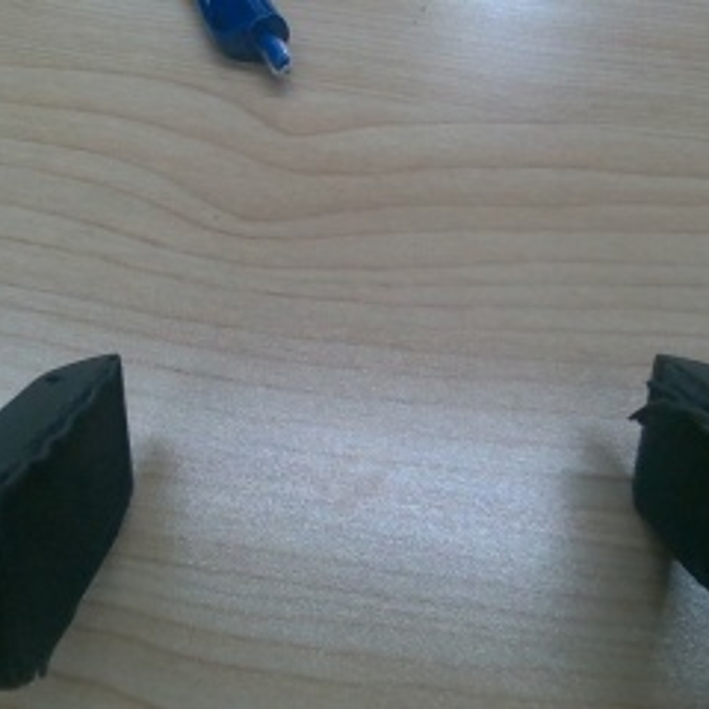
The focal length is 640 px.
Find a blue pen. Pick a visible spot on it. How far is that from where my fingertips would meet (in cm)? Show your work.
Where the fingertips would meet: at (377, 391), depth: about 11.2 cm
Blue pen: at (237, 39), depth: about 15.0 cm
Ahead = object depth - fingertip depth = 15.0 - 11.2 = 3.8 cm
Right of the fingertips: about -3.0 cm
Down from the fingertips: about -8.0 cm
Distance = sqrt(ahead^2 + right^2 + down^2) = sqrt(3.8^2 + (-3.0)^2 + (-8.0)^2) = 9.4 cm
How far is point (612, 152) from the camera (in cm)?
13.9
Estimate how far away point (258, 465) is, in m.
0.107
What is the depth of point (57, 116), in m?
0.145
